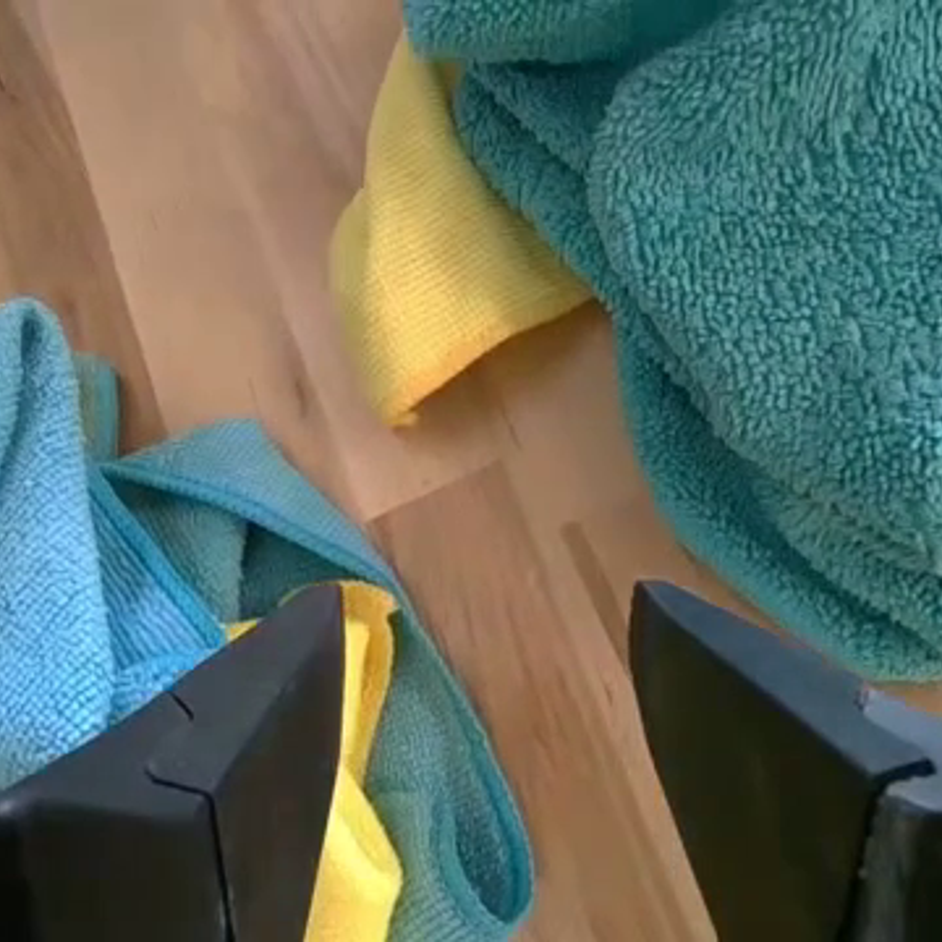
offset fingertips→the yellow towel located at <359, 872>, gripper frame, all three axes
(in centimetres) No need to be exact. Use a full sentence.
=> Along the gripper's own axes, the yellow towel located at <359, 872> is offset from the fingertips by 2 cm to the left, 7 cm down and 3 cm forward.
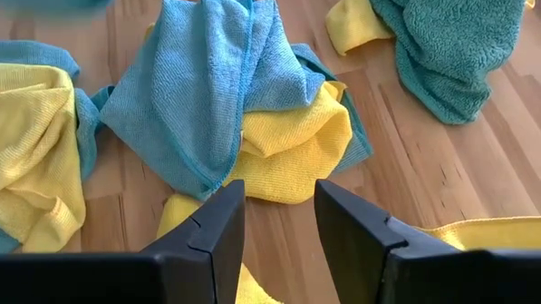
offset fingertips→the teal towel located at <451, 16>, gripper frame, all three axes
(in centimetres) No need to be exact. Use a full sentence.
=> Along the gripper's own axes, the teal towel located at <451, 16> is offset from the fingertips by 18 cm to the right, 7 cm up and 21 cm forward.
